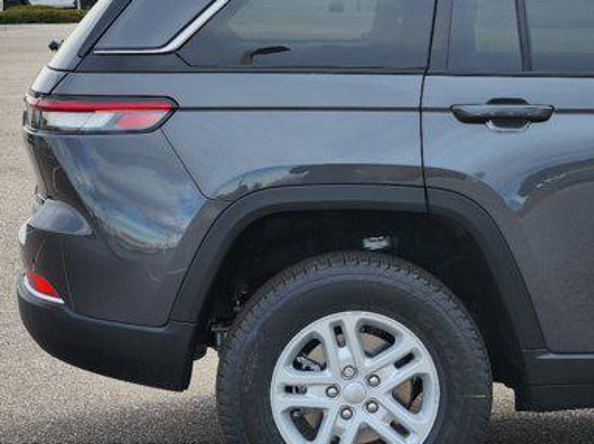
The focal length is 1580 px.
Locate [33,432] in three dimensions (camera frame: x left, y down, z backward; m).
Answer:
(0.93, 0.74, -5.56)

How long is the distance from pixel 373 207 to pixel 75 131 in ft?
2.95

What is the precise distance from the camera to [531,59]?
4538 mm

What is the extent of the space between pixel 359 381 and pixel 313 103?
0.80 meters

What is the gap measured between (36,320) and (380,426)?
1.10m

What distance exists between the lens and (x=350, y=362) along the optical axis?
452 centimetres

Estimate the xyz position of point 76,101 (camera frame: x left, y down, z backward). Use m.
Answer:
(0.64, -0.35, -4.59)

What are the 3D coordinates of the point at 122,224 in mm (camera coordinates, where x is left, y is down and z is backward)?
(503, 7, -4538)

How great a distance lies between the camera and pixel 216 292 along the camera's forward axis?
4.75 m

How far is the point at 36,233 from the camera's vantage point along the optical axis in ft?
15.6

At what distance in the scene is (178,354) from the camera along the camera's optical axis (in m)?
4.58

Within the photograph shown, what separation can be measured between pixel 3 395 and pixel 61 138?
1.76 m

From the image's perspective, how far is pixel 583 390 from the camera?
181 inches

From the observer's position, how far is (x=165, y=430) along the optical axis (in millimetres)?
5622

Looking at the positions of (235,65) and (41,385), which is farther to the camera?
(41,385)

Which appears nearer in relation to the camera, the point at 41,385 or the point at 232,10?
the point at 232,10

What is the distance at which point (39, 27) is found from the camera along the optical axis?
47.5 meters

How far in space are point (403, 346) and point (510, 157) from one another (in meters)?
0.61

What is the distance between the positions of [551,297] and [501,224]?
26cm

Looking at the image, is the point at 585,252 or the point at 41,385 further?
the point at 41,385

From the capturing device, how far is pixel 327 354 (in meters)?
4.50
